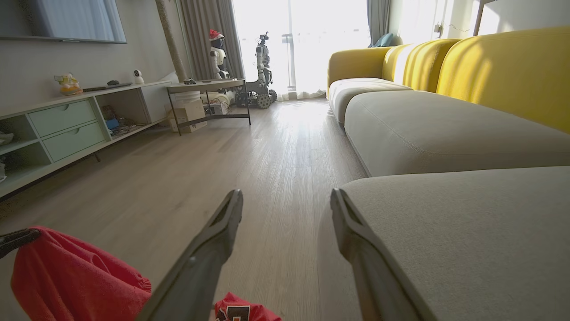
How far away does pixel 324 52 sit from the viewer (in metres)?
3.713

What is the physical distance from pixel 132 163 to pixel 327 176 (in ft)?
4.905

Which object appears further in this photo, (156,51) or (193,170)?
(156,51)

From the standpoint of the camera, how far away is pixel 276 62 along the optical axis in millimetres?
3839

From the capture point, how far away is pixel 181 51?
130.74 inches

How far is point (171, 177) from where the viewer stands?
55.89 inches

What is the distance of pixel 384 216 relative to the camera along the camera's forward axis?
0.355 metres

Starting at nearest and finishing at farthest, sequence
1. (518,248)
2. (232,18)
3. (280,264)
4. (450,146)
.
(518,248), (450,146), (280,264), (232,18)

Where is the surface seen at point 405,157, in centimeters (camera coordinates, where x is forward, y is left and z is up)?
(69.0, -38.0, 0.9)

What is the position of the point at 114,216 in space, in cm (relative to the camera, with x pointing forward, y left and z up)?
(106.9, 82.5, -27.3)

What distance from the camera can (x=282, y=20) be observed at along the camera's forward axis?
361.6 centimetres

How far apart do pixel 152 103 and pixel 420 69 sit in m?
2.383

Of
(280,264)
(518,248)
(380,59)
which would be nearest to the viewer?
(518,248)

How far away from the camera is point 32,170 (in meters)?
1.240

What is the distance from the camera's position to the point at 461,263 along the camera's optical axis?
0.834ft

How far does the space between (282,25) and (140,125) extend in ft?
9.142

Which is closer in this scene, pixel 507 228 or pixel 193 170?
pixel 507 228

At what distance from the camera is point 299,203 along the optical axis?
1031mm

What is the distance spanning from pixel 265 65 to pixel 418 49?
6.918 ft

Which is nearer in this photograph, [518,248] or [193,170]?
[518,248]

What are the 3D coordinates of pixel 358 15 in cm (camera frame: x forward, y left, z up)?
(348.8, -118.2, 229.2)

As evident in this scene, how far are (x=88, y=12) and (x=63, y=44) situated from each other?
1.324ft

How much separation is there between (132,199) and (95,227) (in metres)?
0.228
